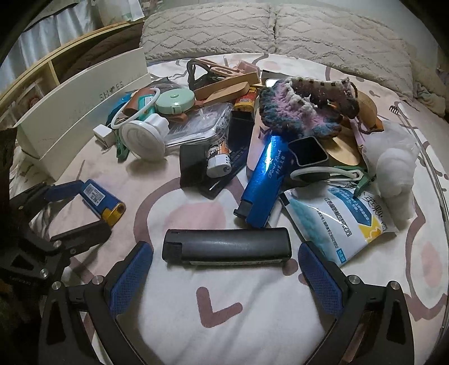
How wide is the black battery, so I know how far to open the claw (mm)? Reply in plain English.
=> The breadth of the black battery is about 22 millimetres.
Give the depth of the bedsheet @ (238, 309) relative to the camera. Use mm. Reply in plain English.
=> The picture puts the bedsheet at a depth of 77 millimetres.
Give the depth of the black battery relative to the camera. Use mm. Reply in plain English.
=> Along the camera's viewing axis, the black battery is 94 millimetres out.
